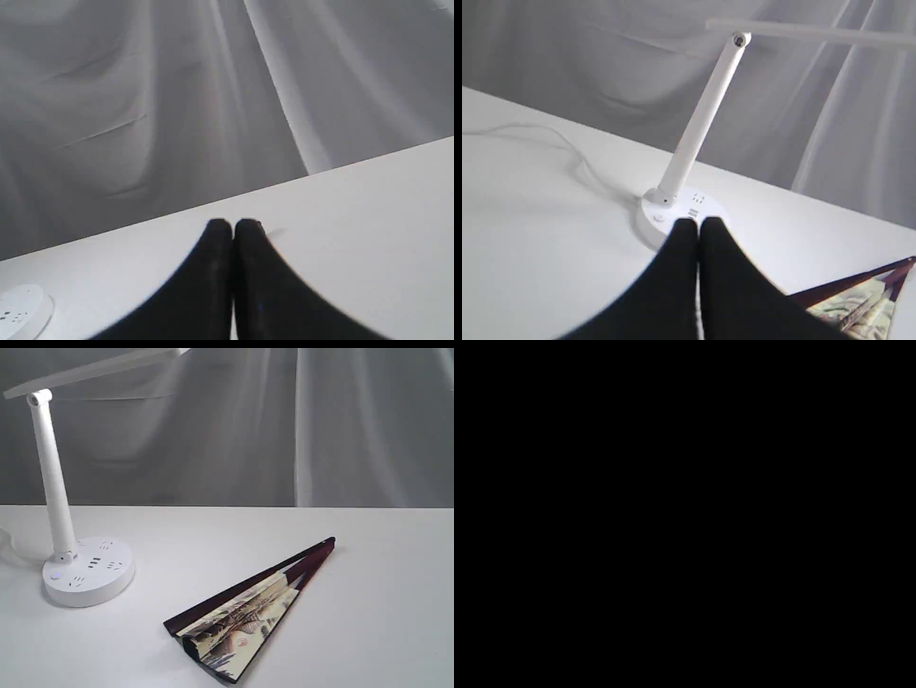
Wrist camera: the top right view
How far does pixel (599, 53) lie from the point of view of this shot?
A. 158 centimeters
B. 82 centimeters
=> A. 158 centimeters
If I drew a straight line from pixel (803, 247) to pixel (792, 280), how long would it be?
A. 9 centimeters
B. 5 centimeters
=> A. 9 centimeters
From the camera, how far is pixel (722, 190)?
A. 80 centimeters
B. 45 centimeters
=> A. 80 centimeters
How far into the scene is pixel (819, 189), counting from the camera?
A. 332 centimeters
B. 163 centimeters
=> B. 163 centimeters
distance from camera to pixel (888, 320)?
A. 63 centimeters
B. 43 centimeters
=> A. 63 centimeters
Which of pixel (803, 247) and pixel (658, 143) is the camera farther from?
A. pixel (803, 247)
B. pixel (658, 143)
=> B. pixel (658, 143)
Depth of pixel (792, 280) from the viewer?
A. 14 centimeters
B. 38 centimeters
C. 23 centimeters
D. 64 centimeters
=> D. 64 centimeters
